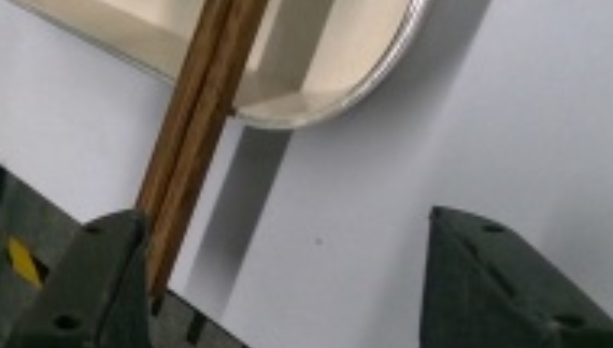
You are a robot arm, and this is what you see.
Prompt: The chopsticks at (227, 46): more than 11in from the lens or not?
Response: No.

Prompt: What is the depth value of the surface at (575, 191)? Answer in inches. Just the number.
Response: 5.2

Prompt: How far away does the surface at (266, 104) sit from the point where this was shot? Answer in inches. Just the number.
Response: 6.1

